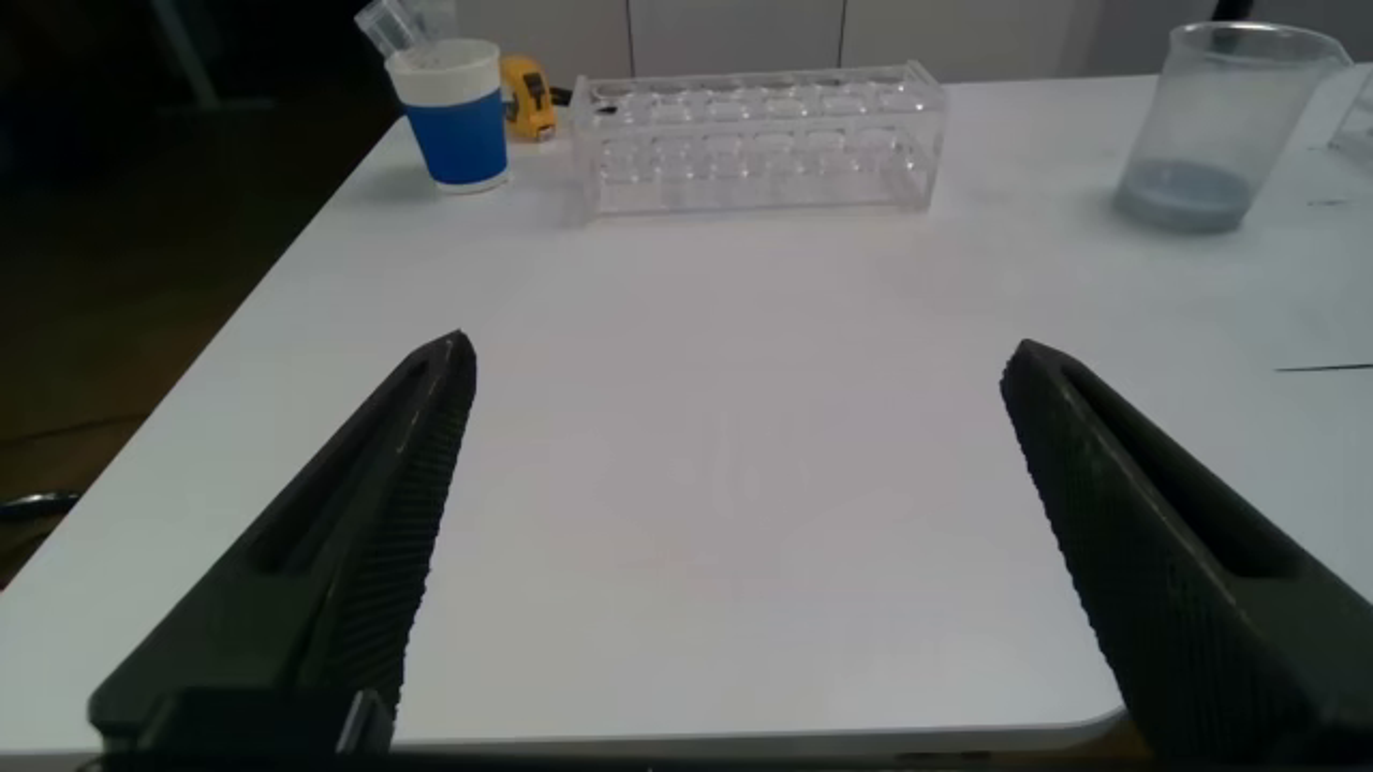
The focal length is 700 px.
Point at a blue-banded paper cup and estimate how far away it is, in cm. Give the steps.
Pixel: (445, 78)
Edge pixels: (441, 42), (452, 191)
Apparent span = √((452 - 441)² + (191 - 42)²) = 149 px
Actual span ≈ 10.6 cm
Depth = focal length × actual span / apparent span = 700 × 10.6 / 149 = 49.8 cm
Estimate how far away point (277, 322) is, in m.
0.397
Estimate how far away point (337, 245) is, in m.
0.464
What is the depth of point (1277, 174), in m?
0.475
